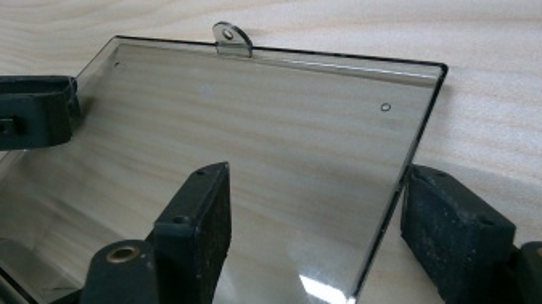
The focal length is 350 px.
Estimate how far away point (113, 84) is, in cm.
19.7
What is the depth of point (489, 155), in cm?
10.3
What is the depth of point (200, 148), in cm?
15.6
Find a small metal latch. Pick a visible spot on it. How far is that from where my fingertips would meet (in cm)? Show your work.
Where the fingertips would meet: at (314, 187), depth ~ 11.2 cm
Small metal latch: at (234, 44), depth ~ 16.0 cm
Forward = object depth - fingertip depth = 16.0 - 11.2 = 4.8 cm
Right of the fingertips ~ -3.3 cm
Down from the fingertips ~ -6.3 cm
Total distance = sqrt(forward**2 + right**2 + down**2) = sqrt(4.8**2 + (-3.3)**2 + (-6.3)**2) = 8.6 cm
